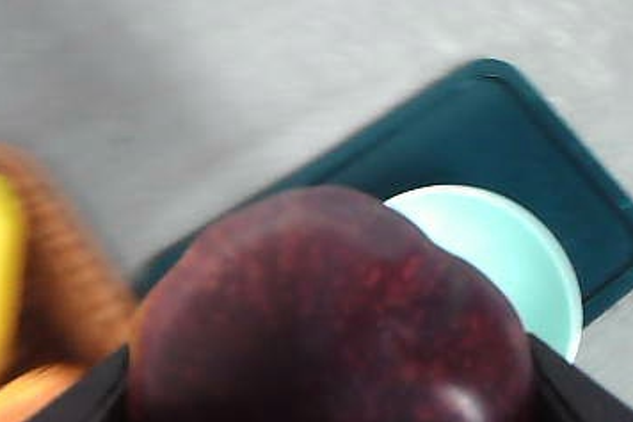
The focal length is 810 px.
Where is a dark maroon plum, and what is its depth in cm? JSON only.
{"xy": [333, 373], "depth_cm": 9.0}
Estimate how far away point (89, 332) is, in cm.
37.4
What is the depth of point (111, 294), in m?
0.372
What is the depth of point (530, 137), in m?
0.489
